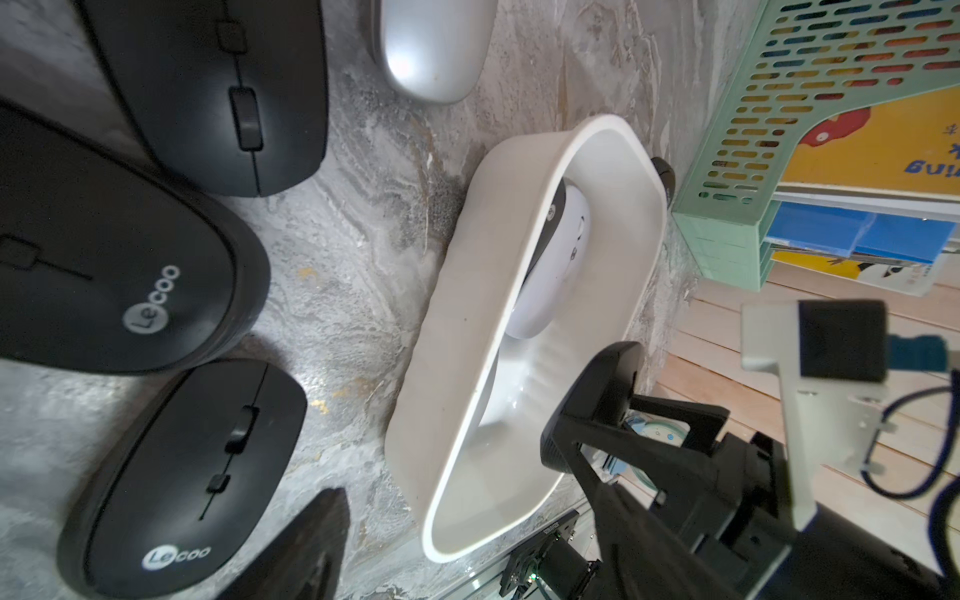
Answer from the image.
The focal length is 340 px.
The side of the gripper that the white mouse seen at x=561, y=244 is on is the right.
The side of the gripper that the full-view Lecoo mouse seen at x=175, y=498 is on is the left.
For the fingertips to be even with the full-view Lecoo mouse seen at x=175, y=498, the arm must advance 1.6 centimetres.
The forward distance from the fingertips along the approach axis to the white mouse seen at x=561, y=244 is 16.1 centimetres.
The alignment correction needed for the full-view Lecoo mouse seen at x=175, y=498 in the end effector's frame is 10.6 centimetres left and 2.3 centimetres down.
